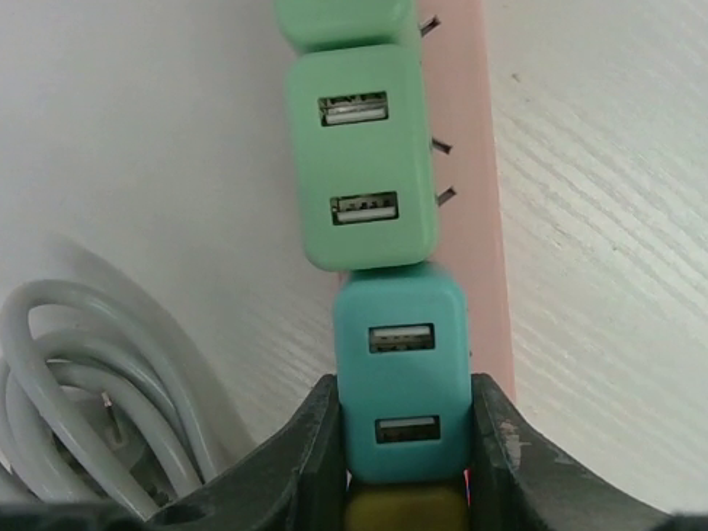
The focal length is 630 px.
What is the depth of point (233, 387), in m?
0.19
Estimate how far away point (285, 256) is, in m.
0.19
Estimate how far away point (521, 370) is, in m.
0.19
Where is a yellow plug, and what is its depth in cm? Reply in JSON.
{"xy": [407, 520], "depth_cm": 11.7}
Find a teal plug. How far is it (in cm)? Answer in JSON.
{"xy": [399, 309], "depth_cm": 11.6}
